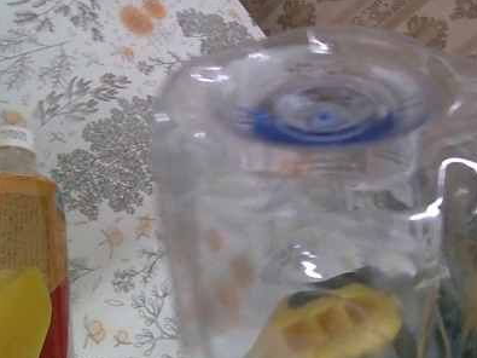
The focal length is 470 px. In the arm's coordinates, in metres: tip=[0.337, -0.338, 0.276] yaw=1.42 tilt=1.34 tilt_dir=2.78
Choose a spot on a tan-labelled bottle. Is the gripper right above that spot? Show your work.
Tan-labelled bottle: pixel (9, 229)
Going straight down, the gripper lands: below the picture
Error right in the picture ≈ -0.028 m
Error up in the picture ≈ 0.094 m
Picture right, in the arm's axes = (cos(yaw), sin(yaw)) = (cos(1.42), sin(1.42)) = (0.150, 0.989)
Picture up, in the arm's axes = (-sin(yaw), cos(yaw)) = (-0.989, 0.150)
Move = error right × picture right + error up × picture up = -0.028 × (0.150, 0.989) + 0.094 × (-0.989, 0.150) = (-0.097, -0.014) m
Target = tip + move = (0.337, -0.338) + (-0.097, -0.014) = (0.240, -0.352) m
Length of the move = √((-0.097)² + (-0.014)²) = 0.098 m
Lined up (within 0.02 m)? 0.098 ≥ 0.02, so no
